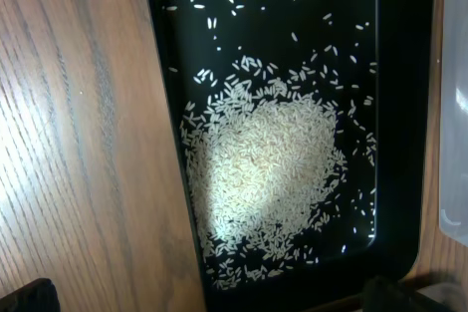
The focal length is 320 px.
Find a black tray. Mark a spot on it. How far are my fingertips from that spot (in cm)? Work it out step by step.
Where the fingertips would meet: at (205, 295), depth ≈ 9.5 cm
Black tray: at (244, 307), depth ≈ 28.1 cm
Ahead = object depth - fingertip depth = 28.1 - 9.5 = 18.6 cm
Right of the fingertips ≈ 3.2 cm
Down from the fingertips ≈ 7.7 cm
Straight-line distance = sqrt(ahead^2 + right^2 + down^2) = sqrt(18.6^2 + 3.2^2 + 7.7^2) = 20.4 cm
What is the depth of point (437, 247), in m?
0.33
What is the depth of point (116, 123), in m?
0.23
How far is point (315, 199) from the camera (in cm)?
28.0
